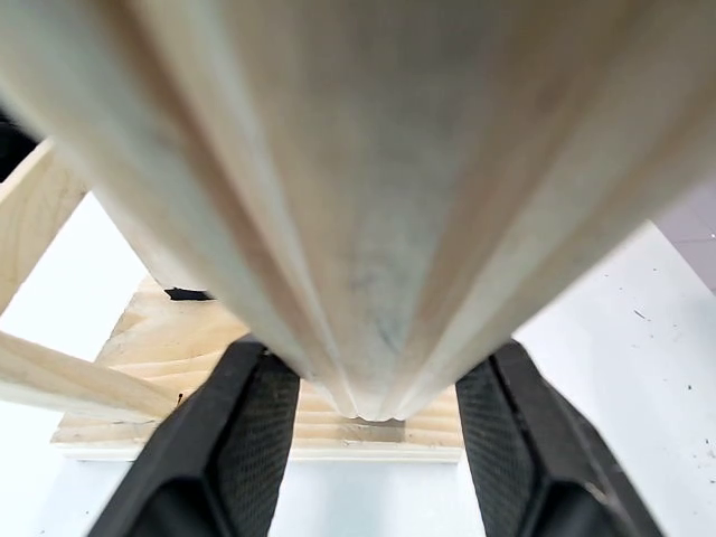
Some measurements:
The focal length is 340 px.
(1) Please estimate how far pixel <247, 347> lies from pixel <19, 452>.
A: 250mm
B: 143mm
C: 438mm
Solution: A
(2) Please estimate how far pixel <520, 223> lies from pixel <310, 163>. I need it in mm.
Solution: 27mm
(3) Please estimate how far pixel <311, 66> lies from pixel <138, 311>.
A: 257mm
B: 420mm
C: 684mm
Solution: A
